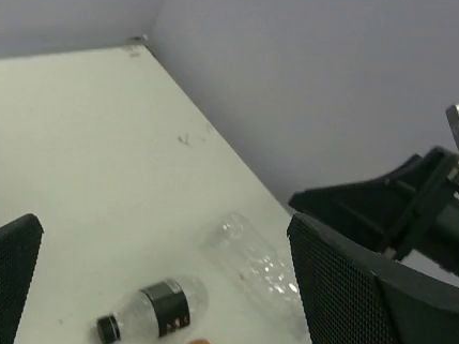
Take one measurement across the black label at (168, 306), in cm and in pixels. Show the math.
Actual span ≈ 5.6 cm
Opposite edges: (159, 283), (177, 329)
Apparent span = √((177 - 159)² + (329 - 283)²) = 49 px
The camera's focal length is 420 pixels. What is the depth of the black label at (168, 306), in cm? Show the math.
Distance from the camera = focal length · actual span / apparent span = 420 · 5.6 / 49 = 48.0 cm
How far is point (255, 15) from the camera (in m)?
0.764
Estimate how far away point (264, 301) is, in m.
0.623
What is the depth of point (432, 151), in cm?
32.3
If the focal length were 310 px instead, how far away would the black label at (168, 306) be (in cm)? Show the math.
Distance from the camera = focal length · actual span / apparent span = 310 · 5.6 / 49 = 35.4 cm
